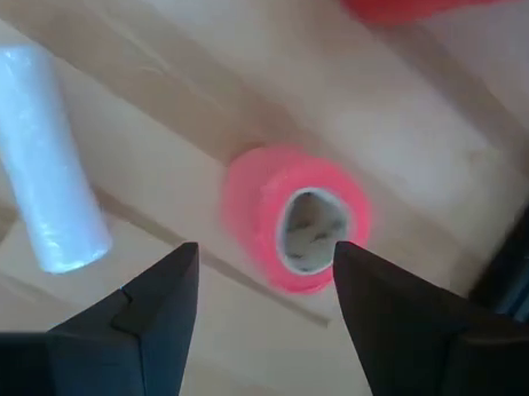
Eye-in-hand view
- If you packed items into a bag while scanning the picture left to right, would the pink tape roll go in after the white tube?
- yes
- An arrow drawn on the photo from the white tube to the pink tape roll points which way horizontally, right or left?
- right
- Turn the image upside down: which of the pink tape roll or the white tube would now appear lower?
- the white tube
